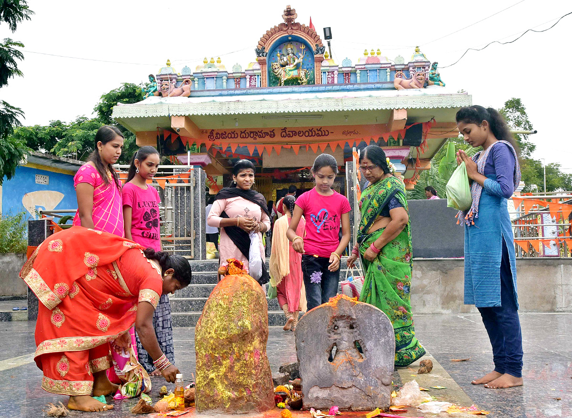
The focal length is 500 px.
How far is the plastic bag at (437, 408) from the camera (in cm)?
286.9
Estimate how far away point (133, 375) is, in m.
3.41
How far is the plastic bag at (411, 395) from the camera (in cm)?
299.0
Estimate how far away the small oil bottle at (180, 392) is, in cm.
307.0
